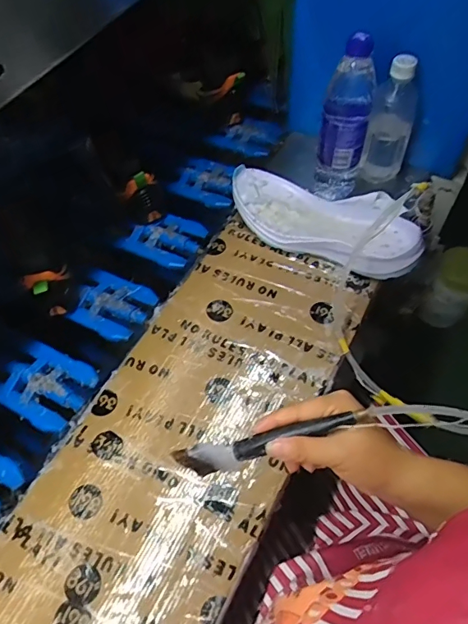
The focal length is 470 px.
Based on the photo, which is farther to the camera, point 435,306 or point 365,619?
point 435,306

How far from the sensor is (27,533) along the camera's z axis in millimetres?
472

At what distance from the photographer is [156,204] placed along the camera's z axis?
2.429ft

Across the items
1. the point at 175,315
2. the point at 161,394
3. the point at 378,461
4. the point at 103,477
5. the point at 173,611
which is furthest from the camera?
the point at 175,315

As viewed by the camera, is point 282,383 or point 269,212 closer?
point 282,383

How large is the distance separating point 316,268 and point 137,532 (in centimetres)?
39.5

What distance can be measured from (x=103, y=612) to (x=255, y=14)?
823 millimetres

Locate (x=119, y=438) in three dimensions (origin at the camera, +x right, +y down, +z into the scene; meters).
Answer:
(-0.129, 0.142, 0.523)

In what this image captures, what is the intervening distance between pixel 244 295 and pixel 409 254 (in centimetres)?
21.6

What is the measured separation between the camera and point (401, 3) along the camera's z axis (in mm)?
588

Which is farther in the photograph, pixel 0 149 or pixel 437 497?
pixel 0 149

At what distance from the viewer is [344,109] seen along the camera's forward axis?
1.960ft

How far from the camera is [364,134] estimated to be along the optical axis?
64.6 cm

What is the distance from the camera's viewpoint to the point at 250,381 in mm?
553

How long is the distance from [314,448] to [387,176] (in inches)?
21.22

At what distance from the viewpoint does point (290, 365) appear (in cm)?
56.2

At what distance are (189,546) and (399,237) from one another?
1.513 ft

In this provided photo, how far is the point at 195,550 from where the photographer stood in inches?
18.08

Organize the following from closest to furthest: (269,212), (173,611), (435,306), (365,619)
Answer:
(365,619) < (173,611) < (269,212) < (435,306)

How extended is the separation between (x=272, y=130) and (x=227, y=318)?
1.603 ft

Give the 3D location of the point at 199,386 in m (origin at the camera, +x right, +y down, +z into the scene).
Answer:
(-0.041, 0.089, 0.554)

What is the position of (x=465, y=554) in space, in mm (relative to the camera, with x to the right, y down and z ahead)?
(125, 131, 252)

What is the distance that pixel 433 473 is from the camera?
0.358m
